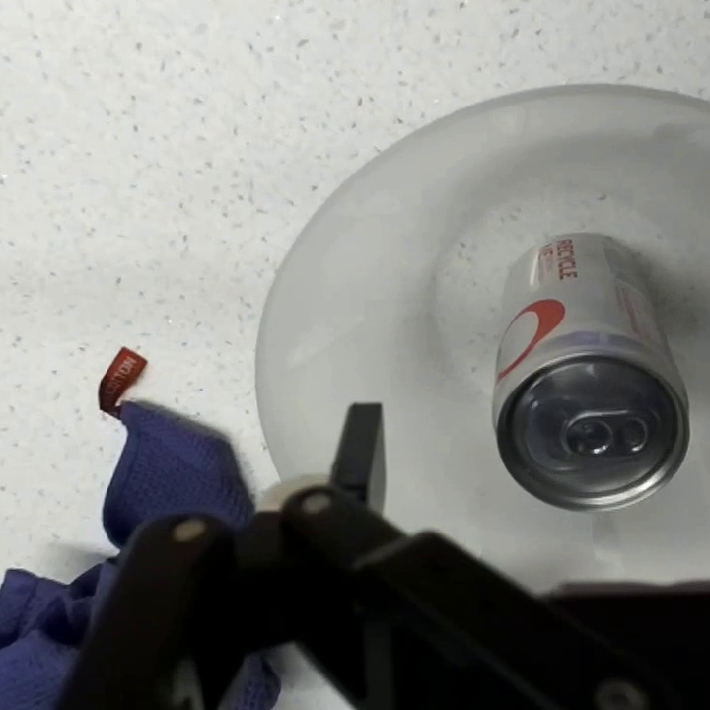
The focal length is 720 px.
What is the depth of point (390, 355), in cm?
28.6
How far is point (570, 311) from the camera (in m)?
0.221
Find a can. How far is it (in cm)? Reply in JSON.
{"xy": [591, 407], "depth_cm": 20.6}
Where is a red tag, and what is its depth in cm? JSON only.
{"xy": [122, 373], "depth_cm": 33.1}
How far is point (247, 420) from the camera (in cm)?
33.8
